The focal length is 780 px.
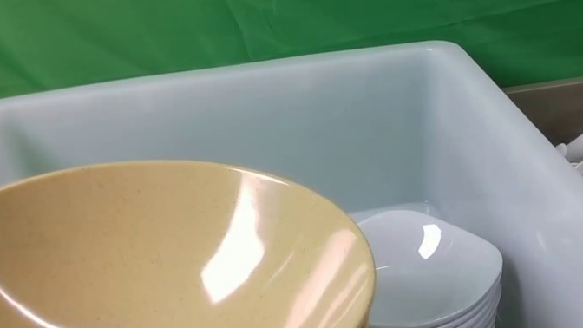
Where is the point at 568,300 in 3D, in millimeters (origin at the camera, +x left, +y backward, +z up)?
(-158, -428, -78)

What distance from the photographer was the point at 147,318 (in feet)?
1.45

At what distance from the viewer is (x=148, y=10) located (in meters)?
0.68

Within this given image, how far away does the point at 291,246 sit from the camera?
1.407 ft

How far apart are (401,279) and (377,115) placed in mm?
209

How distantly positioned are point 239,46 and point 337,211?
1.020 ft

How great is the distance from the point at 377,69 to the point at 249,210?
263 millimetres

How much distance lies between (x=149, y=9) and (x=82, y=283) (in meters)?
0.30

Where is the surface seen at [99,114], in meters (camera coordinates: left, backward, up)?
(0.152, -0.660, 0.039)

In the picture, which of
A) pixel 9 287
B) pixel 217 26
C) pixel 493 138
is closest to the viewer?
pixel 9 287

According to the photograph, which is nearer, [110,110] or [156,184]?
[156,184]

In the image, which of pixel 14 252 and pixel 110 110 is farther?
pixel 110 110

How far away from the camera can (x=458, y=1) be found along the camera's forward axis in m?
0.69

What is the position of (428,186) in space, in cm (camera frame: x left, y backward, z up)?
(-12.4, -70.6, -2.0)

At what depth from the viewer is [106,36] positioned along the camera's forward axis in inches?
26.90

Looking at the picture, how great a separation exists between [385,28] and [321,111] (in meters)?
0.09

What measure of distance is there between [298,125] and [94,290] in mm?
283

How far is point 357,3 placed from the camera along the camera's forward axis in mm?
682

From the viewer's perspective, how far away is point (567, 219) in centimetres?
42.4

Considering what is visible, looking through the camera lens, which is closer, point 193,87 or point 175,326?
point 175,326

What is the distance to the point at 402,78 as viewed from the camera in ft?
2.21

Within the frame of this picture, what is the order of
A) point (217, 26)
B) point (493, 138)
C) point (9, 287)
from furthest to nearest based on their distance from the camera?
point (217, 26) → point (493, 138) → point (9, 287)

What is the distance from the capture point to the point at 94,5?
671mm
